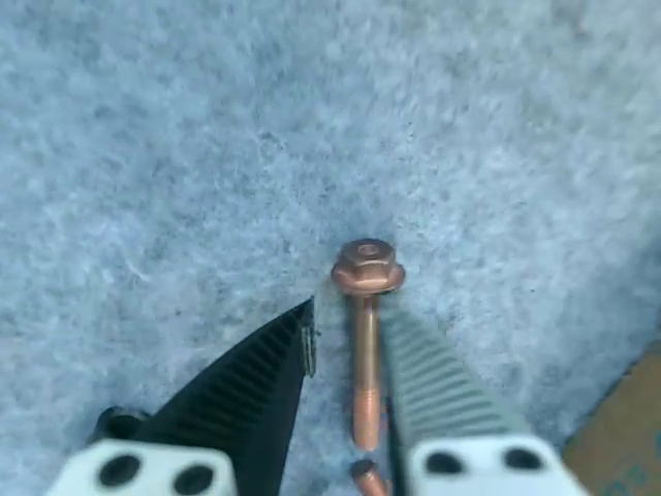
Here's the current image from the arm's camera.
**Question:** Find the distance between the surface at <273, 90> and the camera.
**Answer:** 12.0 centimetres

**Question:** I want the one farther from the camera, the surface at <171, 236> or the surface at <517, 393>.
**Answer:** the surface at <517, 393>

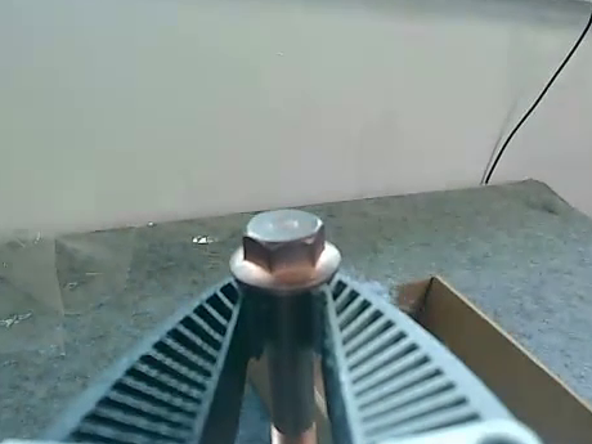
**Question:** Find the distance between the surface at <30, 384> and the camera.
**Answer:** 35.5 centimetres

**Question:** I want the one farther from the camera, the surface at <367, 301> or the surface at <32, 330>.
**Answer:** the surface at <32, 330>

